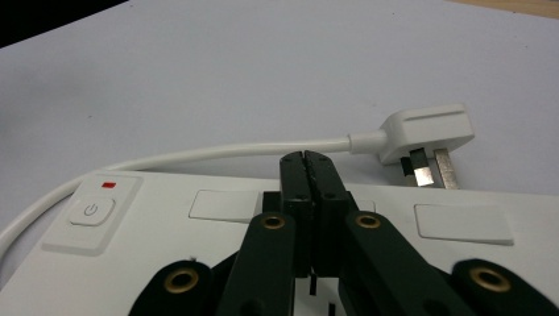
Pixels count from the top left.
<question>Point to a white plug. If it isn't there, say 'N/A'.</question>
<answer>(427, 134)</answer>
<question>Locate a power button and estimate the distance from the camera (cm). If it isn't there, say 'N/A'.</question>
<answer>(92, 211), 12.0 centimetres</answer>
